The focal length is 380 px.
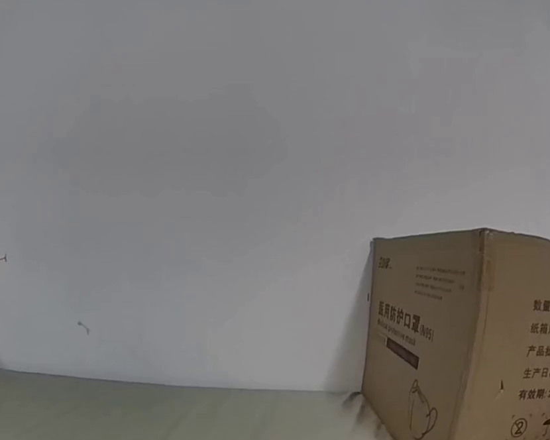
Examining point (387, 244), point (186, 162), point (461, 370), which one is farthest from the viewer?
point (186, 162)

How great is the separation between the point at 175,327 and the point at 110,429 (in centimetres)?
42.3

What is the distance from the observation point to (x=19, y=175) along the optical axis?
112.6 centimetres

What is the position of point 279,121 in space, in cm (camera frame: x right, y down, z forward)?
(1.6, -31.3, 118.1)

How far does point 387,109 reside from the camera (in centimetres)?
120.2

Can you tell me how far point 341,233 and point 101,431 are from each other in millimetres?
875

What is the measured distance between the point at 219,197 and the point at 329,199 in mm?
336

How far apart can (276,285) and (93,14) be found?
1194mm

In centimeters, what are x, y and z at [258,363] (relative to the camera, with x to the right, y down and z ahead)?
(-5.1, 44.5, 111.3)

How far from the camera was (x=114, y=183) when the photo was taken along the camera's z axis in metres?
1.139

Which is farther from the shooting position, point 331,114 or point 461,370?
point 331,114

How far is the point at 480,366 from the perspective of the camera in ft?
1.805

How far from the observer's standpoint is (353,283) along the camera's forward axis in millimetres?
1151

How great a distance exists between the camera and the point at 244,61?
1.195 meters

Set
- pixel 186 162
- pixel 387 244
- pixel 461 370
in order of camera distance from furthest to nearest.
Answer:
pixel 186 162
pixel 387 244
pixel 461 370

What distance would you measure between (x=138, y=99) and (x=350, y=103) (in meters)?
0.681

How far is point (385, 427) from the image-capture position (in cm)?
85.4

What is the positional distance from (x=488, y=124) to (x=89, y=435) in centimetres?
154.3

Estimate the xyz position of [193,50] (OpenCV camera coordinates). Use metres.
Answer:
(-0.260, -0.581, 1.192)

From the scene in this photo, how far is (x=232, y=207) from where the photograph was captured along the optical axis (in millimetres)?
1150

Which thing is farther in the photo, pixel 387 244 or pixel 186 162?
pixel 186 162

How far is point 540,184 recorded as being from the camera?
120.3cm

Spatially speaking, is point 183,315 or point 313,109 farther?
point 313,109
